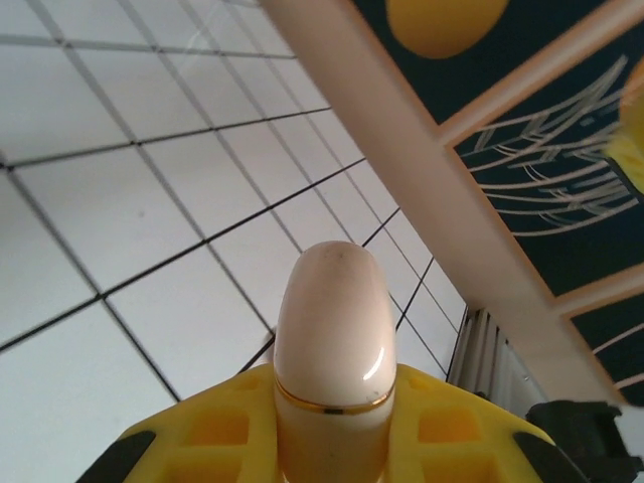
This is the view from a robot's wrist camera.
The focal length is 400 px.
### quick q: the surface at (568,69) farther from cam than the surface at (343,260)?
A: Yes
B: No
A: Yes

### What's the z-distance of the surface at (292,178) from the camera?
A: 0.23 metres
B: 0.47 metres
B: 0.47 metres

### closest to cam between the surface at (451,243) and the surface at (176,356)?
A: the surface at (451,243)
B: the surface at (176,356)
B: the surface at (176,356)

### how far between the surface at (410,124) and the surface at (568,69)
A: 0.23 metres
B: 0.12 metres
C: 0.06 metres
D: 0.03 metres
A: 0.23 metres

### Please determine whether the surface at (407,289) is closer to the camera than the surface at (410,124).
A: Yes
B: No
A: Yes

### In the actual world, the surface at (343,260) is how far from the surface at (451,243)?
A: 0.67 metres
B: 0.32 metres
A: 0.67 metres

